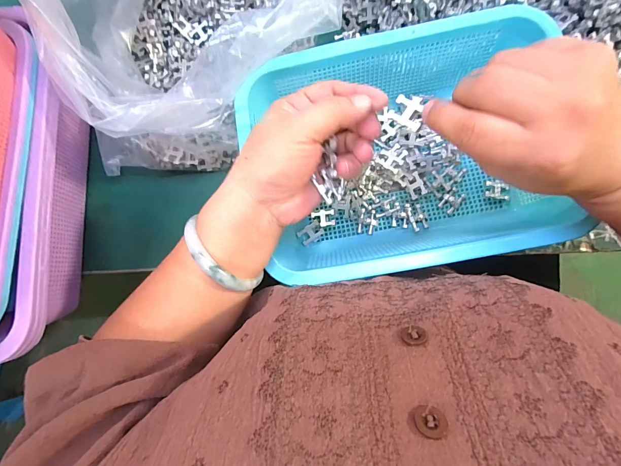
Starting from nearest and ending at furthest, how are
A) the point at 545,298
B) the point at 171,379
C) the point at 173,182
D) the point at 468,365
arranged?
the point at 468,365
the point at 545,298
the point at 171,379
the point at 173,182

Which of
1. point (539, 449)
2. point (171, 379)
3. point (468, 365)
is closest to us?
point (539, 449)

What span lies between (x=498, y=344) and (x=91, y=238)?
0.381 meters

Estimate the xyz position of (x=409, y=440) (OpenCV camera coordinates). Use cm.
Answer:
(3.9, 8.2, 12.6)

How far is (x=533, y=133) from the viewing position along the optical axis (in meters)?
0.153

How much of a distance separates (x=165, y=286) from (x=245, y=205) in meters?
0.082

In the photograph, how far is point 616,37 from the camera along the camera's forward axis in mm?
285

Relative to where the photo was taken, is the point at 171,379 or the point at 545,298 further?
the point at 171,379

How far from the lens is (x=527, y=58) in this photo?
6.34 inches

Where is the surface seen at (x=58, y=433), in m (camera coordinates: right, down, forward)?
(-0.129, 0.103, 0.164)

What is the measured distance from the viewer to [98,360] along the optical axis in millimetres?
203

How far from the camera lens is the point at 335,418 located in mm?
129

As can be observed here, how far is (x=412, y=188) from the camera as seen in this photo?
0.314 meters

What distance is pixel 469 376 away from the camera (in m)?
0.142

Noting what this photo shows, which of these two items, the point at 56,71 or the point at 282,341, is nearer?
the point at 282,341

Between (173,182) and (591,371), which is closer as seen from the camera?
(591,371)

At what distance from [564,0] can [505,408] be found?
1.186 feet

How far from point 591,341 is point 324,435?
5.11 inches

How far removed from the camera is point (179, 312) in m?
0.219

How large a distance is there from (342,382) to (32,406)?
23.0 centimetres

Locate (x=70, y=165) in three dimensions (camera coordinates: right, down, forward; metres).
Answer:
(-0.236, -0.067, 0.315)

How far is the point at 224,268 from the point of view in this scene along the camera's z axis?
21.7 centimetres

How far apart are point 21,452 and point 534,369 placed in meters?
0.246
